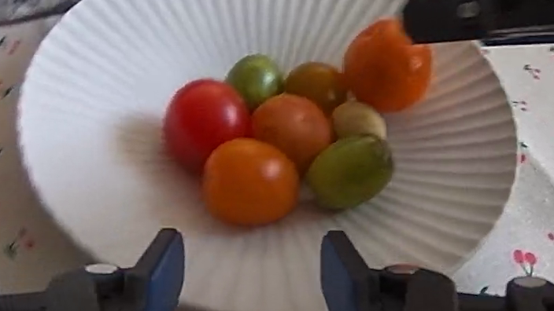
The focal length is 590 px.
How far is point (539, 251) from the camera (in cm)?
24.2
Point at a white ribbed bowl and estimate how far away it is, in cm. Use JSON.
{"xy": [442, 199], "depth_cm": 22.7}
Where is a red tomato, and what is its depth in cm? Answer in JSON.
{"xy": [204, 122], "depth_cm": 23.8}
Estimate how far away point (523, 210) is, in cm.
25.8
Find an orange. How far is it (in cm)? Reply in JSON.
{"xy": [389, 65], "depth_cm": 25.2}
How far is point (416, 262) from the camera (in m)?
0.199
